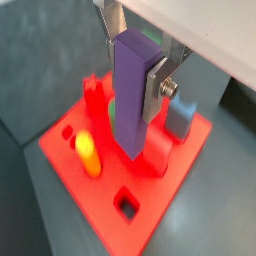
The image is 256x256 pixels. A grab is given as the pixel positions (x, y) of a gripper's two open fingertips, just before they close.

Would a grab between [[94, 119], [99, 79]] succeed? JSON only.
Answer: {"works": true}

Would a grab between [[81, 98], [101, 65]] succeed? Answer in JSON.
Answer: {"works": false, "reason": "slips"}

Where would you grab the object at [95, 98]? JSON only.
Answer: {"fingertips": [[80, 103], [109, 92]]}

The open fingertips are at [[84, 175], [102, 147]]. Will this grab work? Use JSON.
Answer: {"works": true}

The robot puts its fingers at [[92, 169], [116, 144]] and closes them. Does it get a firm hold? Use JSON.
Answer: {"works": false, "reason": "finger_hits_object"}

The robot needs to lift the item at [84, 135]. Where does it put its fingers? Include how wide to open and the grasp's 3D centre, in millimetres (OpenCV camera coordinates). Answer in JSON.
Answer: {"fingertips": [[77, 170], [100, 145]], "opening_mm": 47, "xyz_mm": [-56, 34, 250]}

